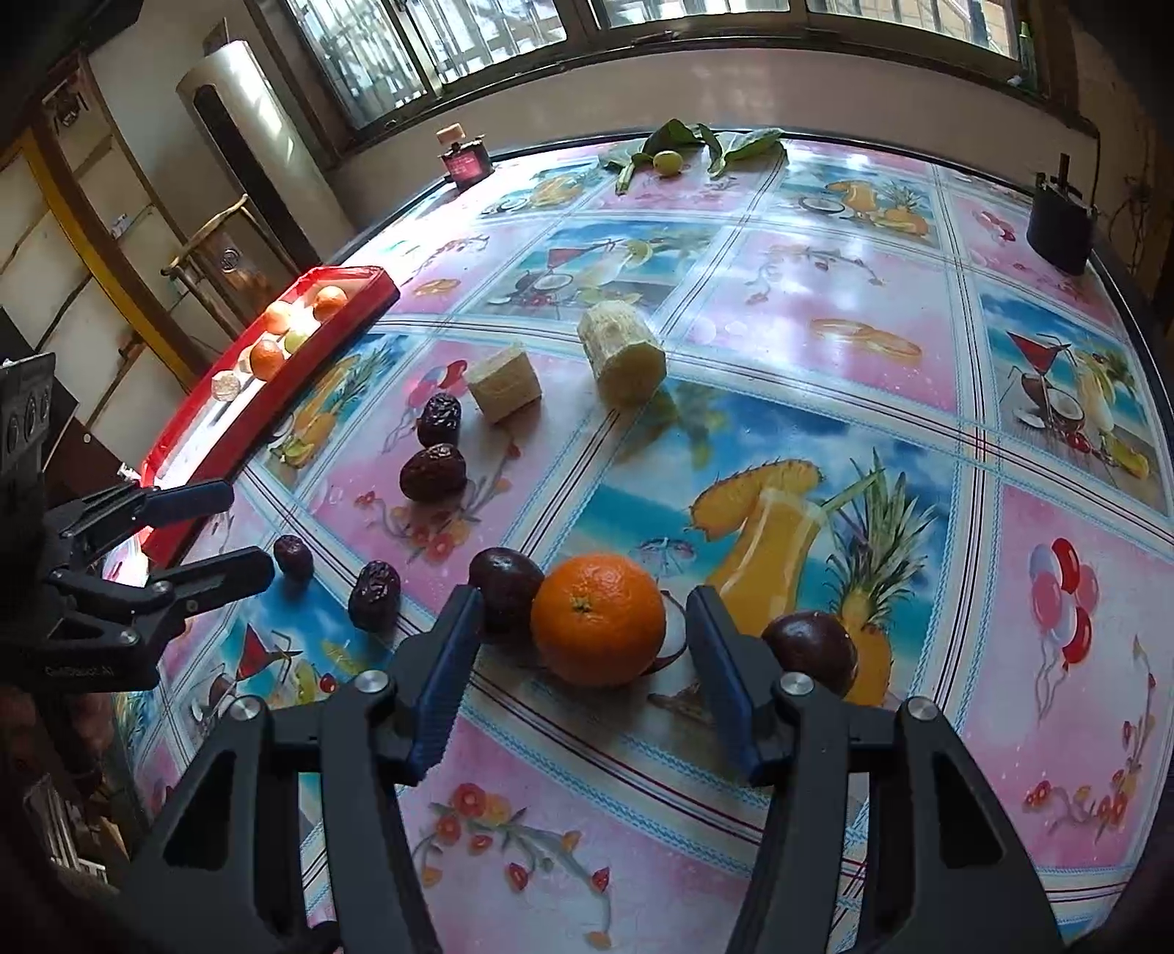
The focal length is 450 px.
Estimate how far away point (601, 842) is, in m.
0.097
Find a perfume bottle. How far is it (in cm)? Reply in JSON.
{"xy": [467, 160], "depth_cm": 46.1}
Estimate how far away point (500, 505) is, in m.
0.173
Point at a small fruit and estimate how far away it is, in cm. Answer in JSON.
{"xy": [328, 303], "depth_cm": 31.8}
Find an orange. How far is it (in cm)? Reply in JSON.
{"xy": [596, 614], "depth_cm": 10.5}
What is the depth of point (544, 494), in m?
0.170
